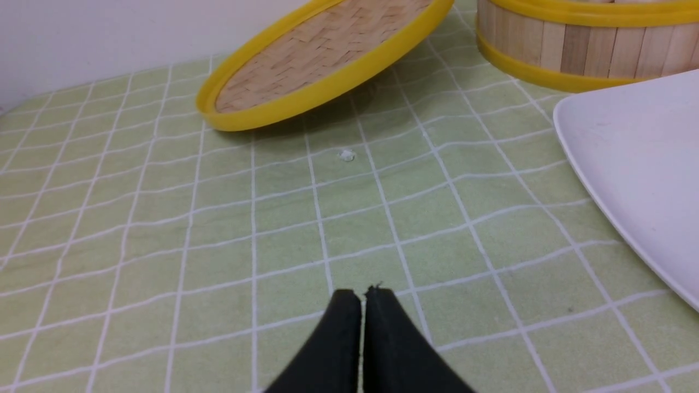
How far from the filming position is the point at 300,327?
0.934 ft

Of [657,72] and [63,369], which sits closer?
[63,369]

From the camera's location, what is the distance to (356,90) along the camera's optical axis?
47.3cm

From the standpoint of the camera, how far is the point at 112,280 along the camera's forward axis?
337 mm

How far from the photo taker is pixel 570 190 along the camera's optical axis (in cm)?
32.8

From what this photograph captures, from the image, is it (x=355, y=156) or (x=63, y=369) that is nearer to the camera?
(x=63, y=369)

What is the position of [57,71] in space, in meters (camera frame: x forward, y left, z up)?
(0.586, 0.348, 0.155)

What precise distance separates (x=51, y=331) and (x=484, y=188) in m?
0.296

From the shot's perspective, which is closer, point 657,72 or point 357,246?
point 357,246

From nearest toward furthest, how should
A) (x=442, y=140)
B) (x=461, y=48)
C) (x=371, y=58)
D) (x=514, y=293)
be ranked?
(x=514, y=293) < (x=371, y=58) < (x=442, y=140) < (x=461, y=48)

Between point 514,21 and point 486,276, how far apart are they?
0.784 ft

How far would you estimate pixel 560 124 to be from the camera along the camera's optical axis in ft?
1.113

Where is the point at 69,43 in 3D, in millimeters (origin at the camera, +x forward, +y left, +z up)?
(567, 323, 183)

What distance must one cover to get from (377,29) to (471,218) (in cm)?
24.4

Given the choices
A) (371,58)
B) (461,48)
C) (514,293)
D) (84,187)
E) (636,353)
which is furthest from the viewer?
(461,48)

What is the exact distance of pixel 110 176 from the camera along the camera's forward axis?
43.0 cm

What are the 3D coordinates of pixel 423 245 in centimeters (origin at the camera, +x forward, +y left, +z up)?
(31.4, -4.6, -2.7)

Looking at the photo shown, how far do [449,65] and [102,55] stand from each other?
402 mm

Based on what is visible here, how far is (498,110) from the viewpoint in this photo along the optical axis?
41.1cm

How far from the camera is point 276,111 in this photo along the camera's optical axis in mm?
373

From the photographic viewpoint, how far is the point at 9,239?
387 millimetres

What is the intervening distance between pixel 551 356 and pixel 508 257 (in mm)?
65
